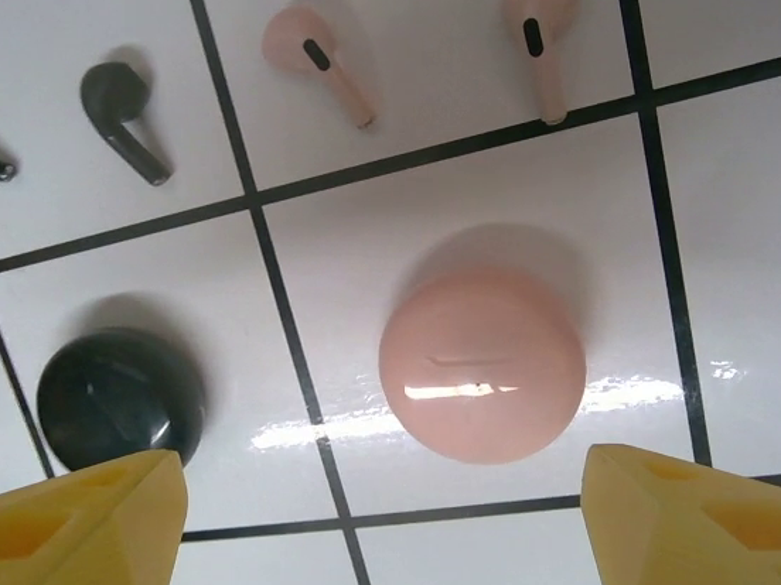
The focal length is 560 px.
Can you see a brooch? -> No.
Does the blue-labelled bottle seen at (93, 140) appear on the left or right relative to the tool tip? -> I can't find the blue-labelled bottle in this picture.
